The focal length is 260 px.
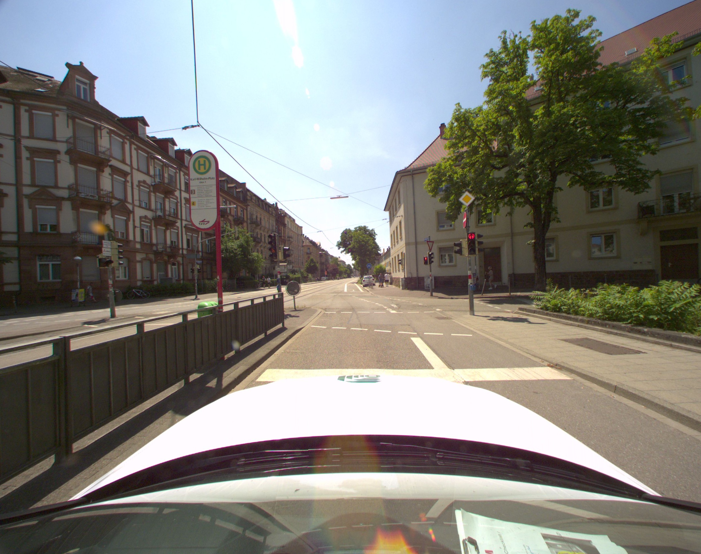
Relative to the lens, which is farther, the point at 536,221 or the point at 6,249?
the point at 6,249

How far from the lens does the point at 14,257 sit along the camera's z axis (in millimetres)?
19635

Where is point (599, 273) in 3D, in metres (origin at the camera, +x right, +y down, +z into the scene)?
(15.77, -0.12, 16.92)

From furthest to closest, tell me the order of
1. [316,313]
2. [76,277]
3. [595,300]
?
[76,277], [316,313], [595,300]

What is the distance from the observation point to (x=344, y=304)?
538 inches

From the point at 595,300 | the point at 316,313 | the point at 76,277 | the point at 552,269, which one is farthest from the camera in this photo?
the point at 76,277

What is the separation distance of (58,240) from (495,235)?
34.1m

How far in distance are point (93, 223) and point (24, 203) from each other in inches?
152

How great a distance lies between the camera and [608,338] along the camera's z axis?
5586 millimetres

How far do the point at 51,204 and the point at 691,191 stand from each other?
140 feet

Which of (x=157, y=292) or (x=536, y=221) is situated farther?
(x=157, y=292)

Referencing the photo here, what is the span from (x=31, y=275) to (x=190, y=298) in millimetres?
10421

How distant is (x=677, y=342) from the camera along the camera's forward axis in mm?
4726

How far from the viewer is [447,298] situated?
16.9 meters

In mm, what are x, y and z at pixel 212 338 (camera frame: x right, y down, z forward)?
(-2229, 974, 4094)

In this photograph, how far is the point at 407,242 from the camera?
76.1ft

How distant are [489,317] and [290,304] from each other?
1009cm

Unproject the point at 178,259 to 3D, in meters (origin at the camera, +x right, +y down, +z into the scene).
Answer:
(-21.44, -1.91, 31.77)

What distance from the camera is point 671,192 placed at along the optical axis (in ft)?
49.3

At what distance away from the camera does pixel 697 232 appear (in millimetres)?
14279

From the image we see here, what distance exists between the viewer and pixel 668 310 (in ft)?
17.7

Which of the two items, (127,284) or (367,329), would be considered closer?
(367,329)

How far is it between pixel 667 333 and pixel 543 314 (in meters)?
3.37
